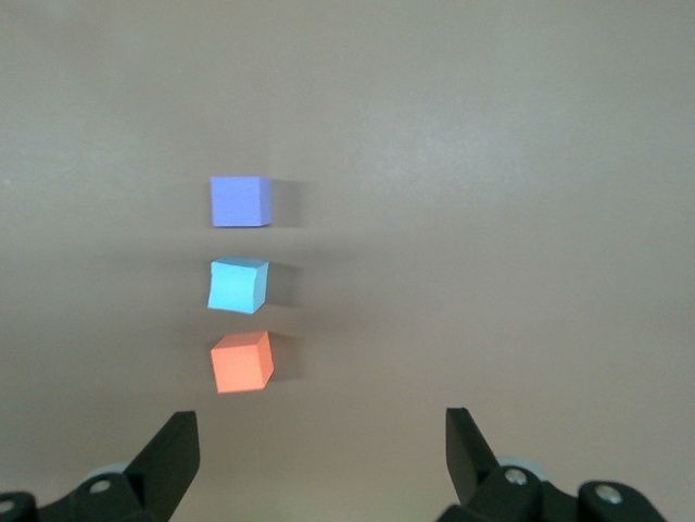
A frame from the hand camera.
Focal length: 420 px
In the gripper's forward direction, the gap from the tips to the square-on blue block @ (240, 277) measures 0.36 meters.
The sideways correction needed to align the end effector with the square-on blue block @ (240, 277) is 0.12 meters to the left.
